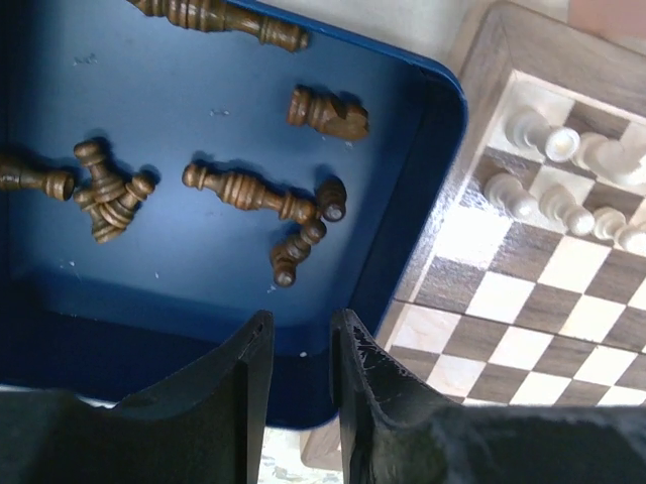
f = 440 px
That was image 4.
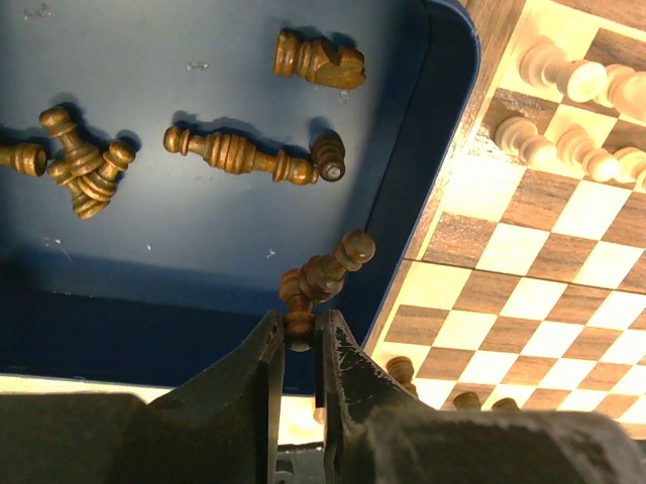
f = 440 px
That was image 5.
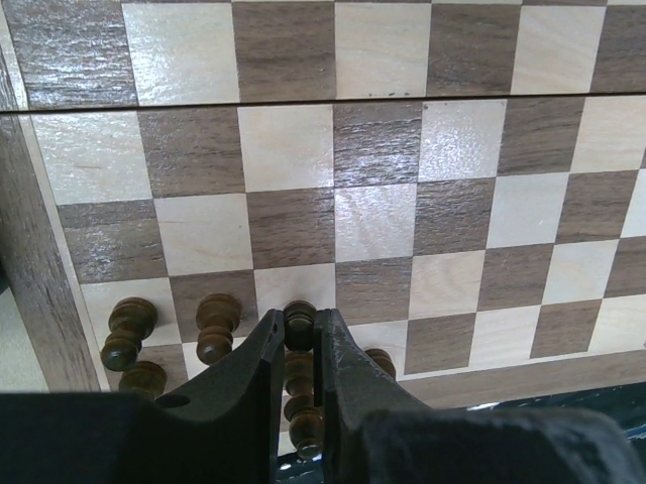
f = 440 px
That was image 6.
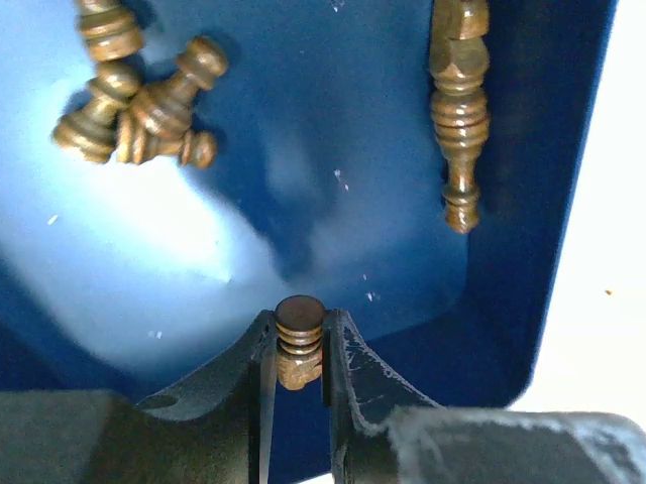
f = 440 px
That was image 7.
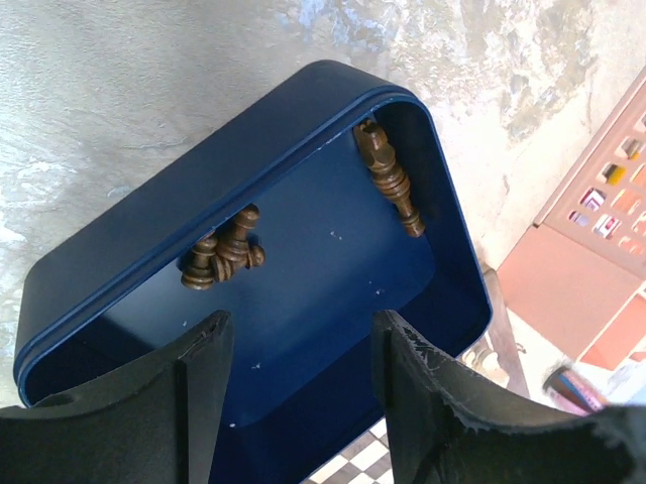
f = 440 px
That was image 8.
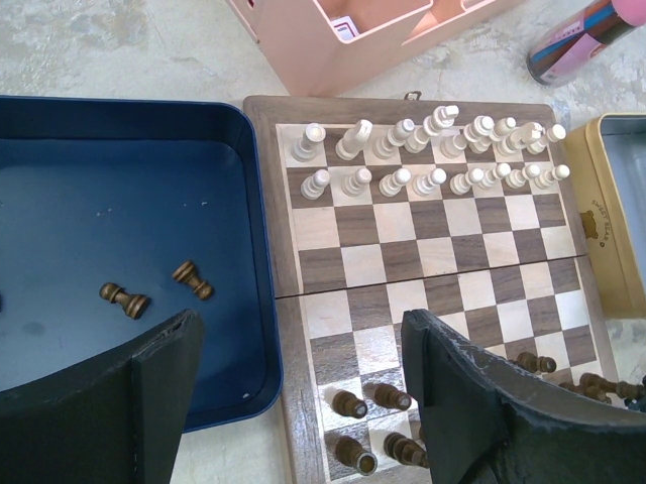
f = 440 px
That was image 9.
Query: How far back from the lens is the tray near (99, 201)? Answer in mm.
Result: Maybe 280 mm.
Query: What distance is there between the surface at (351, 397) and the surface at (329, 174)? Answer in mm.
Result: 152 mm or so.
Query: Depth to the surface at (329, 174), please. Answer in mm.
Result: Depth: 311 mm.
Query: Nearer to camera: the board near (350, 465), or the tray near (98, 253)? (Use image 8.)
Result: It looks like the tray is nearer.
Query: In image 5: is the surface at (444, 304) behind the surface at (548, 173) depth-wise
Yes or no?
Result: yes
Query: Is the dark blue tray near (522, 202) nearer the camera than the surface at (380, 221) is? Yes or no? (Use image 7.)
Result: yes
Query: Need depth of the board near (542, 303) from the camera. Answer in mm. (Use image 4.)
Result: The board near (542, 303) sits about 236 mm away.
